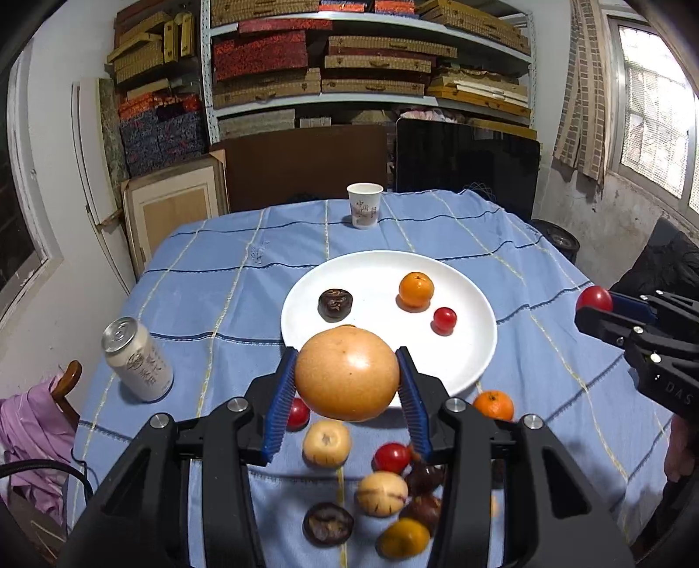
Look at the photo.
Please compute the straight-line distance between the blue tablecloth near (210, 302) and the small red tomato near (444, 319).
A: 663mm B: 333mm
B
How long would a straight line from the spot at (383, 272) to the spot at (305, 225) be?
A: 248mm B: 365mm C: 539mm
A
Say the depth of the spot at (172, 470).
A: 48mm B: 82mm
A
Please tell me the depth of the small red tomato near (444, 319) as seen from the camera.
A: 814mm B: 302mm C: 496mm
B
